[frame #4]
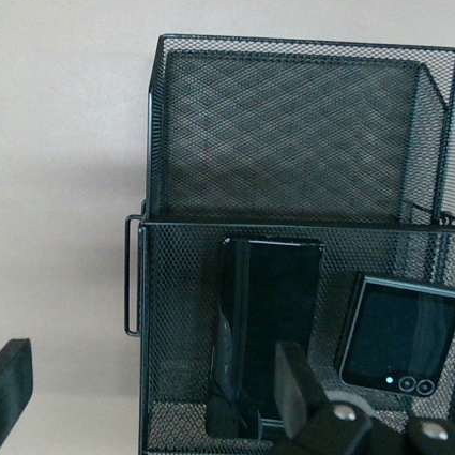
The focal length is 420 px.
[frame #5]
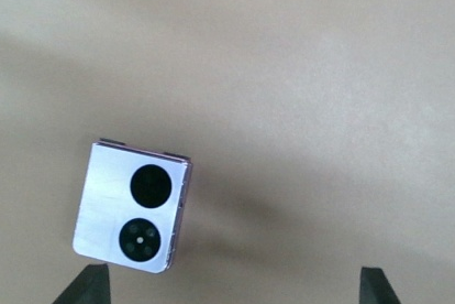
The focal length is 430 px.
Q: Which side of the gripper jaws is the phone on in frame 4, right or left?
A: Right
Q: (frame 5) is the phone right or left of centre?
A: Left
